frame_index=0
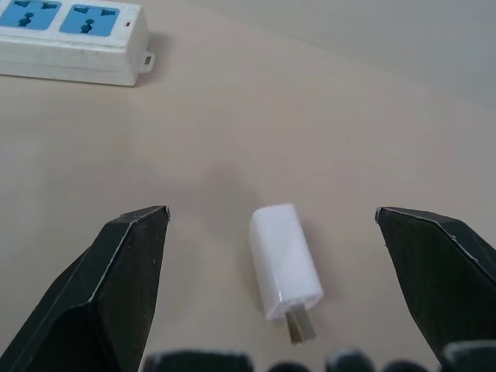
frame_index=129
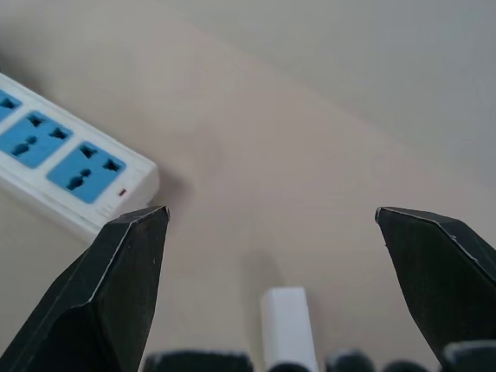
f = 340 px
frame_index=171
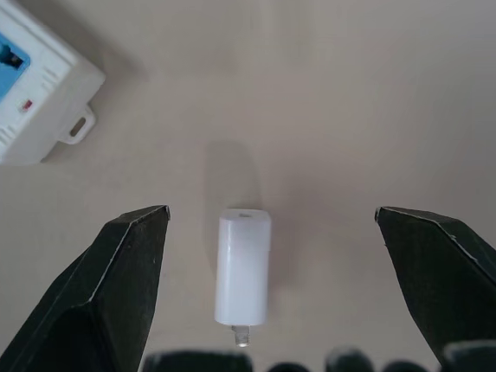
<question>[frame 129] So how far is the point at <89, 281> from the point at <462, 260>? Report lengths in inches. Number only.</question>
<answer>2.8</answer>
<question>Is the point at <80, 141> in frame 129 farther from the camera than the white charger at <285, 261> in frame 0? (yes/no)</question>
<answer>Yes.</answer>
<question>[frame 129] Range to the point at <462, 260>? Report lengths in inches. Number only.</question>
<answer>2.7</answer>
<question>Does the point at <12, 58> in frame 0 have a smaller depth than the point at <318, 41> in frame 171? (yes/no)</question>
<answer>No.</answer>
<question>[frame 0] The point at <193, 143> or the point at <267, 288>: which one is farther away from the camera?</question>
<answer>point at <193, 143></answer>
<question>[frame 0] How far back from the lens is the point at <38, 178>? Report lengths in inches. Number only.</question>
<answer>7.9</answer>
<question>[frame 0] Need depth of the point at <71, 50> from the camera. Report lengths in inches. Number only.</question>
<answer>9.0</answer>
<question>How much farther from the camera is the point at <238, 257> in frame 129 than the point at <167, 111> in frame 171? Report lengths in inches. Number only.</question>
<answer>2.0</answer>
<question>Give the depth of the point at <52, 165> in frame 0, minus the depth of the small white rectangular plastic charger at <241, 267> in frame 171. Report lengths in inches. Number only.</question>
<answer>1.7</answer>
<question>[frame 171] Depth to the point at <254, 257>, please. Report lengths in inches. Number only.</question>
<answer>6.4</answer>
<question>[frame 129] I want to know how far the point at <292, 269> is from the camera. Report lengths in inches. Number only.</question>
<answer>8.8</answer>
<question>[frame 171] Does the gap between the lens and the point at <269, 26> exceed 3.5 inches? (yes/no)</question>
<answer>Yes.</answer>
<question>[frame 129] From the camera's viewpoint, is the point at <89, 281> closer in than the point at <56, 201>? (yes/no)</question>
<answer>Yes.</answer>
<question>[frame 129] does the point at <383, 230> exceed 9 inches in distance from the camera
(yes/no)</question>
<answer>No.</answer>
